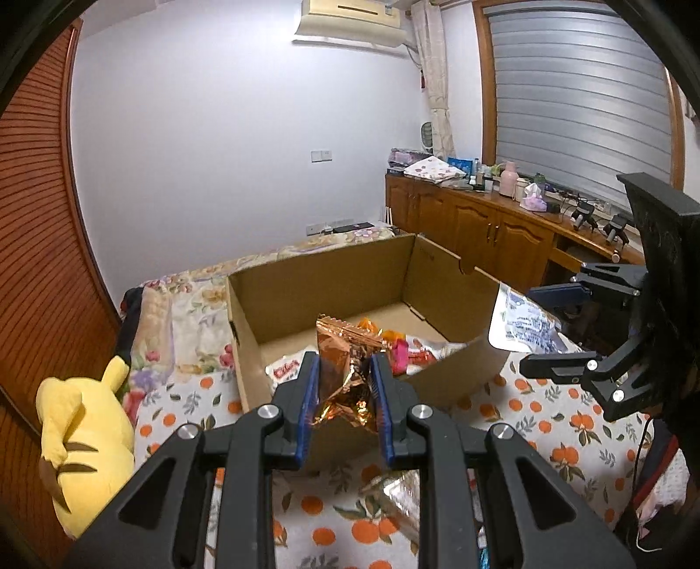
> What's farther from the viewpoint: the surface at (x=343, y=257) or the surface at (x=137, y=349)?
surface at (x=137, y=349)
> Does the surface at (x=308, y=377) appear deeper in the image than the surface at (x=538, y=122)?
No.
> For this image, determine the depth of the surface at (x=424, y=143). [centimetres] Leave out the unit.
211.1
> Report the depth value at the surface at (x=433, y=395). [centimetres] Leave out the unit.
23.0
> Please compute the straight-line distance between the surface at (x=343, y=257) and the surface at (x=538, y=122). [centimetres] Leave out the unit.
181.3
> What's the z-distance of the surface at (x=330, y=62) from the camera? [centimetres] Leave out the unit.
149.7
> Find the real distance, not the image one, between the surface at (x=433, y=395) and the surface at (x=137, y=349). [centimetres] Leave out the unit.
77.1
